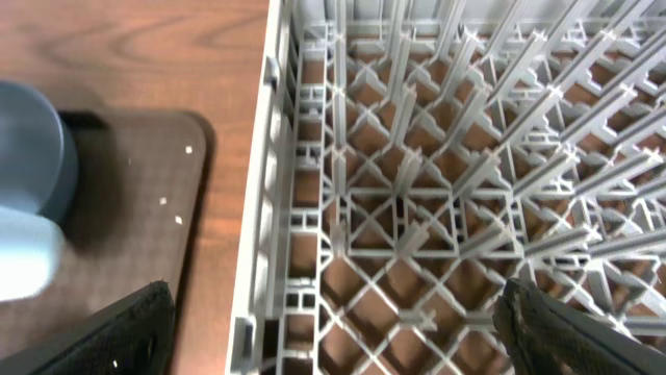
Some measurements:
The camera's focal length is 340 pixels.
What is the forward (approach-axis) distance from the jaw tips to the brown tray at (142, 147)?
Looks like 26cm.

how far left or right do the fingers have to go to be in line with the brown tray
19cm left to line up with the brown tray.

